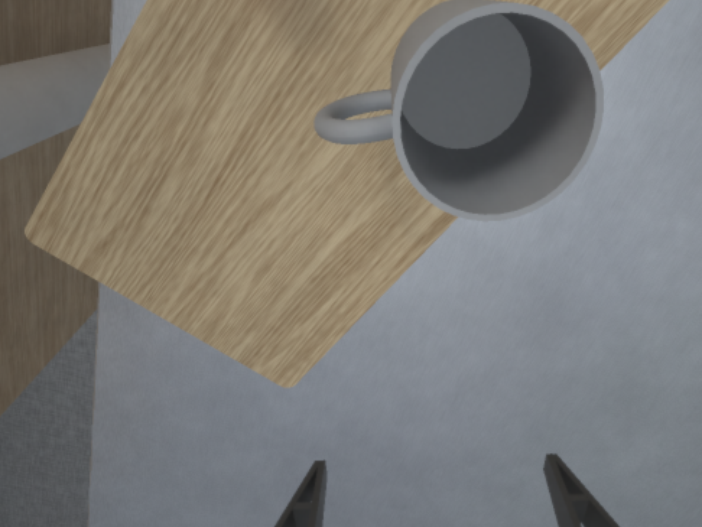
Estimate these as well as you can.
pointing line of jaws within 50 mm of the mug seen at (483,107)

no

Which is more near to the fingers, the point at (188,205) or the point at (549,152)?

point at (549,152)

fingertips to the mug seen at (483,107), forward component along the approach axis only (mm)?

205

